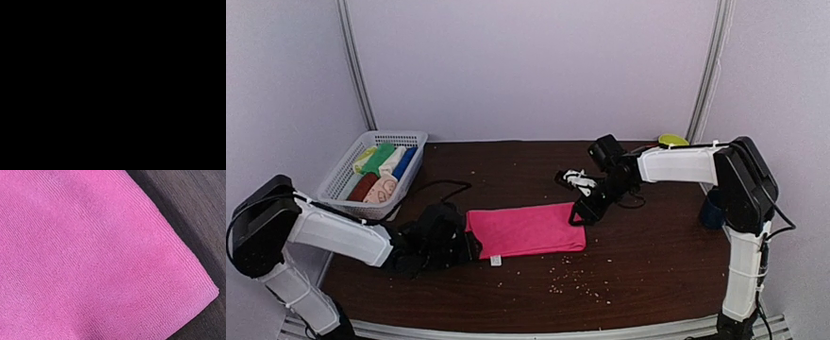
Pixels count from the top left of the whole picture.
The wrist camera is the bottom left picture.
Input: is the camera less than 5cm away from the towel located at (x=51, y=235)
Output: no
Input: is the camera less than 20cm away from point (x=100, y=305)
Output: yes
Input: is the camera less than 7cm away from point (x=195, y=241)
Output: no
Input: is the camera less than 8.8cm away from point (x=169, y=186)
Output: no
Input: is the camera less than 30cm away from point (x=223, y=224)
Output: yes
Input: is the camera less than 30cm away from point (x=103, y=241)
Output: yes
